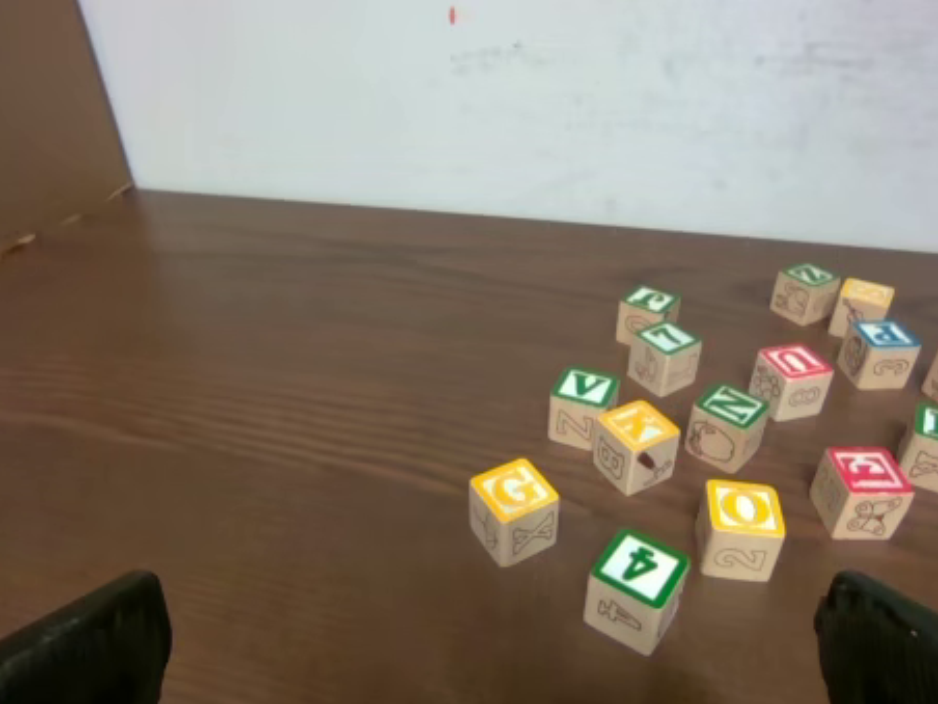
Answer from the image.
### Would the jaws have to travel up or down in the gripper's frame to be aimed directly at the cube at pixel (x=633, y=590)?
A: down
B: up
A

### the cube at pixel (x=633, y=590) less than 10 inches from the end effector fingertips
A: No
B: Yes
B

